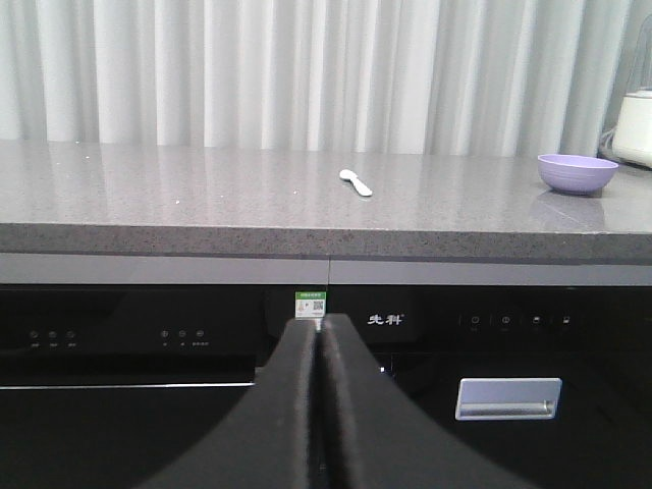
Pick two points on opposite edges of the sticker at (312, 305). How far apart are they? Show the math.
Real span ≈ 4.1 cm
Opposite edges: (295, 305), (325, 305)
Span in the image = 325 - 295 = 30 px
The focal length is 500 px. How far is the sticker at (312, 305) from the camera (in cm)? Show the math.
Depth = focal length × real span / span in the image = 500 × 4.1 / 30 = 68.3 cm
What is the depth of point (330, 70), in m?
1.250
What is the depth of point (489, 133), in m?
1.329
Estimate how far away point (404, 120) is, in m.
1.288
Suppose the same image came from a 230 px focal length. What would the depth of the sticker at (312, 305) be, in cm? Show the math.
Depth = focal length × real span / span in the image = 230 × 4.1 / 30 = 31.4 cm
